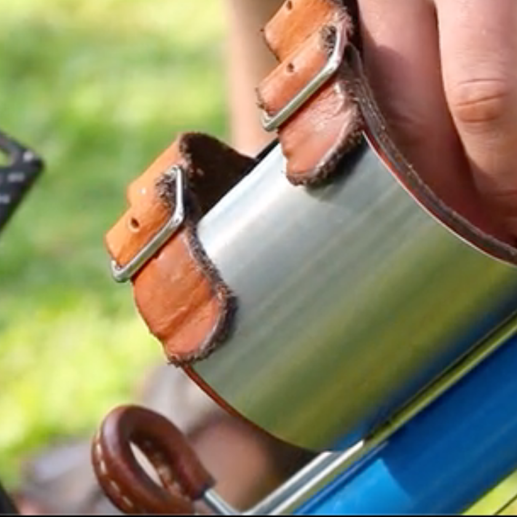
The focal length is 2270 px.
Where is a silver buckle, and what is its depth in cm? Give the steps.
Pixel: (158, 237)
Opposite edges: (123, 281), (182, 172)
Size in the image = √((182 - 123)² + (281 - 172)²) = 124 px
Physical size ≈ 2.7 cm
Depth = focal length · physical size / size in the image = 2270 · 2.7 / 124 = 49.4 cm
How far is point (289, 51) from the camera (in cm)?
49.0
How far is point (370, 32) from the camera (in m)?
0.478
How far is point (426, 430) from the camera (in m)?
0.516
